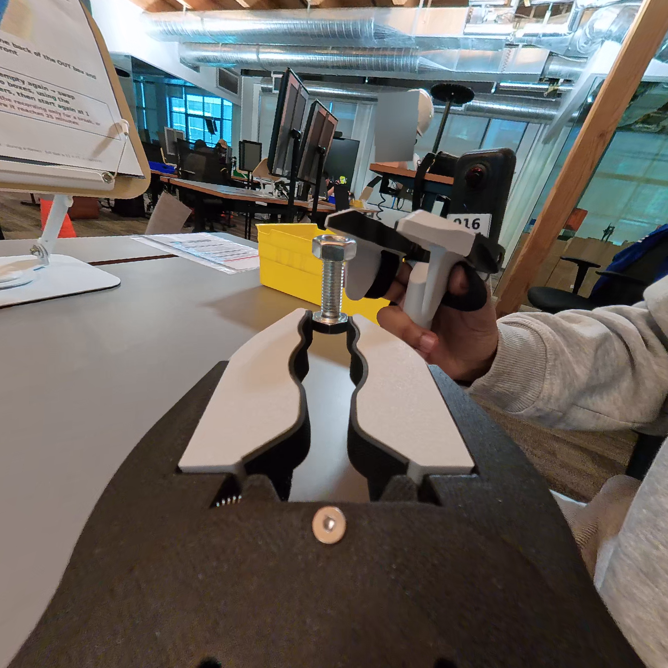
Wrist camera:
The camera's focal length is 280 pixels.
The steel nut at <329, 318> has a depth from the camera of 13.1 cm.
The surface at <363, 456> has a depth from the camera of 7.3 cm.
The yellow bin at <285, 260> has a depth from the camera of 46.4 cm.
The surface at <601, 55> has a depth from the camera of 279.8 cm.
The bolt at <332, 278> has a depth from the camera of 12.3 cm.
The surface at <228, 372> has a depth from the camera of 9.0 cm.
